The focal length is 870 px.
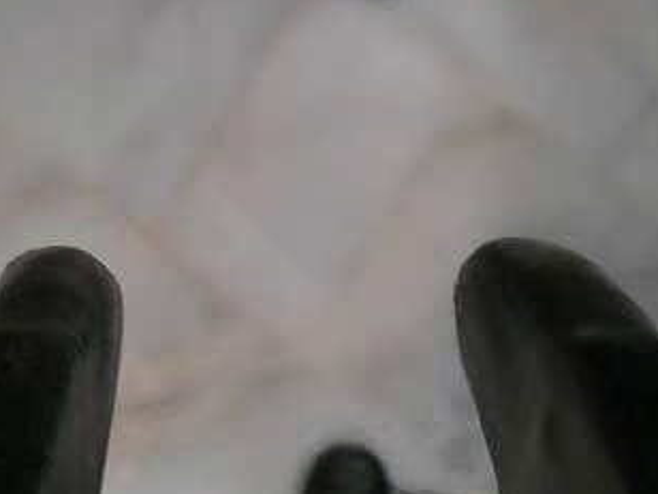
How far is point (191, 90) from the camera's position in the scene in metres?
0.664

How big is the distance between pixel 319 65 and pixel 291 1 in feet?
0.188

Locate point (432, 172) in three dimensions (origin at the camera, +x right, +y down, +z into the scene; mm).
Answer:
(77, -56, 670)

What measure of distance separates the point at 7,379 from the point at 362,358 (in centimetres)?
58.7

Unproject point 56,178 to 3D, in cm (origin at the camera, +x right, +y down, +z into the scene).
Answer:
(-20.8, -5.2, 64.7)

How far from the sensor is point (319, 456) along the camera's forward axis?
2.080 feet

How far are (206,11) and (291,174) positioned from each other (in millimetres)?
147

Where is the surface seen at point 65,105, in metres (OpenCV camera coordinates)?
(-0.205, -0.110, 0.661)

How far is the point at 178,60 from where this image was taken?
66.9 cm

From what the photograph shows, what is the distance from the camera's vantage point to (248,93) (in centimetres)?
66.6

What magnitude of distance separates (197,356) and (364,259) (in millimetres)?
143

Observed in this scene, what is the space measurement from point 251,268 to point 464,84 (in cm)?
22.0

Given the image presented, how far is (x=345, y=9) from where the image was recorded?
0.686 m

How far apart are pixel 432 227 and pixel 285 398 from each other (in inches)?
6.61

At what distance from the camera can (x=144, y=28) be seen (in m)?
0.675

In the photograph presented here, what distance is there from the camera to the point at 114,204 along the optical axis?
646mm

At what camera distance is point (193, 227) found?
0.648m

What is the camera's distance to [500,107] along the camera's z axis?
69.1cm
